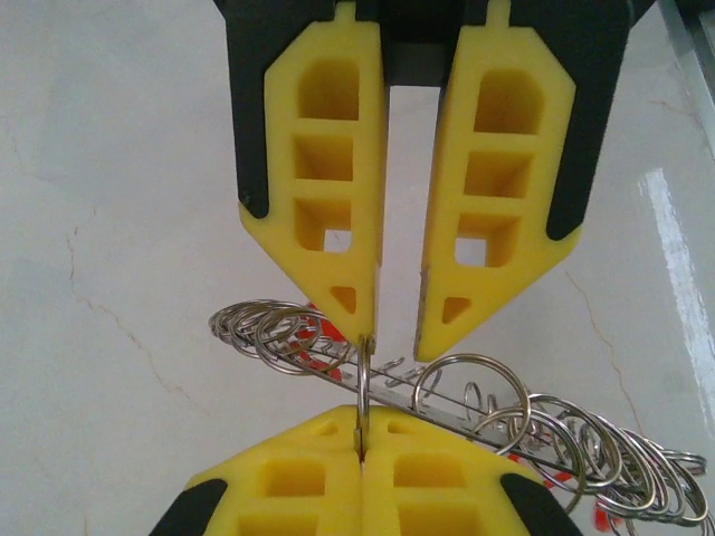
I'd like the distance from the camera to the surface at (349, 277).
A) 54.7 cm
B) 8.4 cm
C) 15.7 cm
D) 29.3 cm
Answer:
B) 8.4 cm
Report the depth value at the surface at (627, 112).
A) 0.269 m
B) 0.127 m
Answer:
A) 0.269 m
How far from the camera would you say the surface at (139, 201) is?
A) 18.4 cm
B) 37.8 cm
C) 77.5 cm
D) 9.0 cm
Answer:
B) 37.8 cm
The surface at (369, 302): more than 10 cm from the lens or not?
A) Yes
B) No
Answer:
B) No
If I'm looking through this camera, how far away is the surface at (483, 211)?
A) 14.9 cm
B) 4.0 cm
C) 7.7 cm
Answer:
C) 7.7 cm
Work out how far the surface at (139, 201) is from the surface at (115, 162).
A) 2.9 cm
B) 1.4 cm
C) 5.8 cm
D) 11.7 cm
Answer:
C) 5.8 cm
